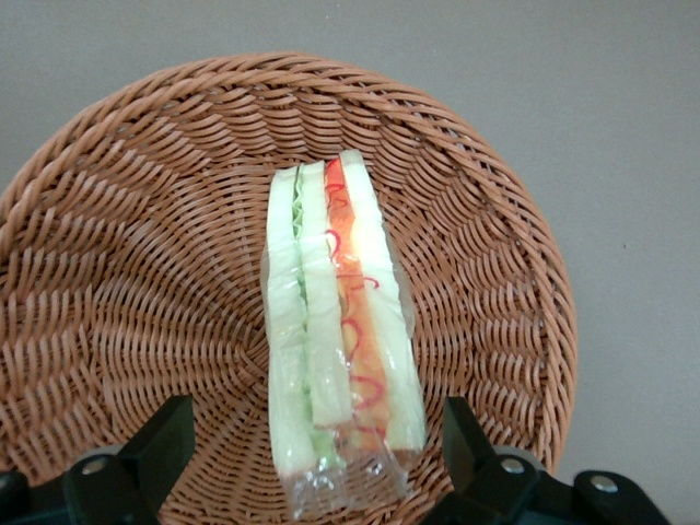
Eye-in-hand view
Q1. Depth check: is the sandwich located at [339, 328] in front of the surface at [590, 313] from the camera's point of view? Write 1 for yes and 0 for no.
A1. 1

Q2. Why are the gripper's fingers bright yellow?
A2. They aren't yellow; they're black.

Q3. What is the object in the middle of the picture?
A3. A wrapped sandwich

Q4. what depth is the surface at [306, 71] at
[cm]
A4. Approximately 19.3cm.

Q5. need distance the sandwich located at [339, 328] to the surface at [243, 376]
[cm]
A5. Approximately 12.1cm.

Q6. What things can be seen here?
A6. A wicker basket, a wrapped sandwich, black gripper fingers and a grey surface

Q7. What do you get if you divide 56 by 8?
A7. Dividing 56 by 8 gives 7.

